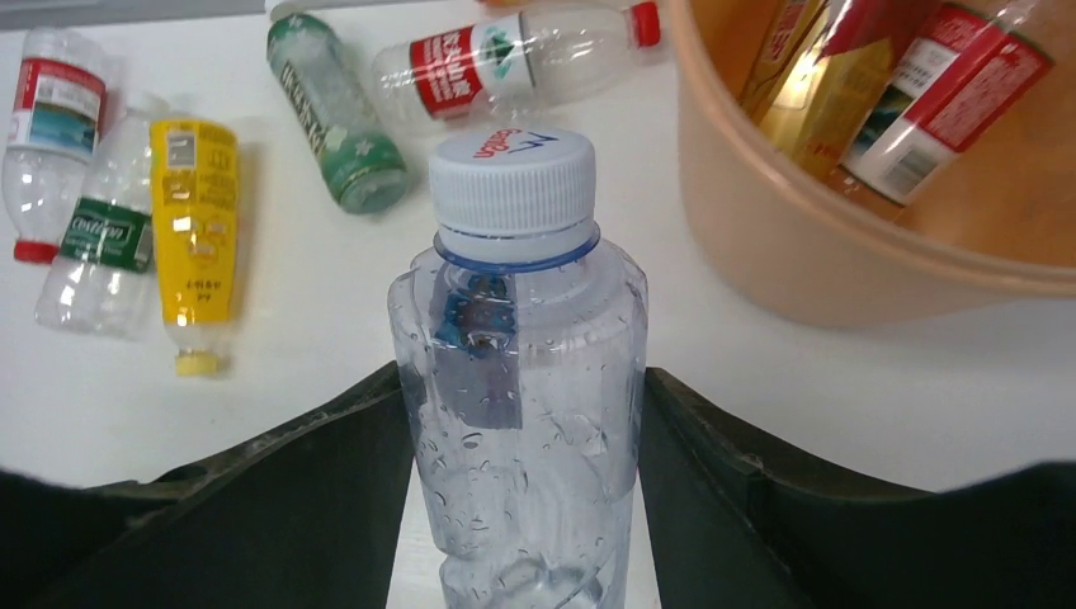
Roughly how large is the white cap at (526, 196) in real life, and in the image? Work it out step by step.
Physical size ≈ 3.0 cm
Endpoints: (432, 196), (594, 196)
Apparent size = 594 − 432 = 162 px
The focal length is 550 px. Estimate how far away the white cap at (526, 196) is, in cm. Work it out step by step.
Distance from the camera = focal length × physical size / apparent size = 550 × 3.0 / 162 = 10.2 cm
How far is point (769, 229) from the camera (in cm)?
22.4
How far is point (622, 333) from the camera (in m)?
0.104
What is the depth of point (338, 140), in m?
0.421
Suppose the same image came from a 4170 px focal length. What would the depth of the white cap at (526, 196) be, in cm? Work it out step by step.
Distance from the camera = focal length × physical size / apparent size = 4170 × 3.0 / 162 = 77.2 cm
